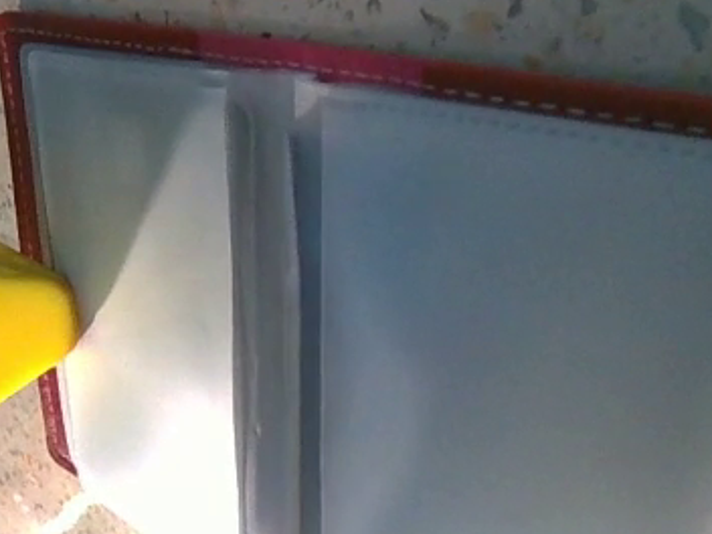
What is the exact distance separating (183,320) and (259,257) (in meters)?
0.023

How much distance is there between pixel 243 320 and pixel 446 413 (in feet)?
0.121

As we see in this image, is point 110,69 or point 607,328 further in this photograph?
point 110,69

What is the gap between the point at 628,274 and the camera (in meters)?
0.082

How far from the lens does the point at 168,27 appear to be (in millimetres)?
127

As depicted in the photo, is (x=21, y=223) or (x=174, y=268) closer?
(x=174, y=268)

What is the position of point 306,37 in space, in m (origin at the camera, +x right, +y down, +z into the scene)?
(-0.007, -0.031, 0.110)

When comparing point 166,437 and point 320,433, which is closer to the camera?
point 320,433

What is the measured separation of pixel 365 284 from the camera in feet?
0.345

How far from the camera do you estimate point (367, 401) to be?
0.359ft

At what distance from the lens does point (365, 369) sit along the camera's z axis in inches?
4.27

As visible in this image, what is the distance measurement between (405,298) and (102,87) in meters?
0.065

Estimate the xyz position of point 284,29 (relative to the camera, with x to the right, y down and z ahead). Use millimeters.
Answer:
(-10, -32, 112)

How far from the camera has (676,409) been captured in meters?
0.081

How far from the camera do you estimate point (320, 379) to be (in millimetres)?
115

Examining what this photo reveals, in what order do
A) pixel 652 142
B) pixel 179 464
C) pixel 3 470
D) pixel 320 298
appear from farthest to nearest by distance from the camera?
pixel 3 470
pixel 179 464
pixel 320 298
pixel 652 142

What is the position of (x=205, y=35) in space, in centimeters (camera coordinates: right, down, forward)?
(-2.3, -3.4, 12.1)

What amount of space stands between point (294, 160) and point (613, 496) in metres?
0.058

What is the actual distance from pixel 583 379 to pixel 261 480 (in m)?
0.063

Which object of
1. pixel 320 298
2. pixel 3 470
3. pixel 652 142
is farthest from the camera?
pixel 3 470

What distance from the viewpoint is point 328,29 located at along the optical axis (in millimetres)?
107

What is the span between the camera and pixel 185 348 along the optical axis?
13.3 cm

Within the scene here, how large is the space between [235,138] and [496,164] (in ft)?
0.130
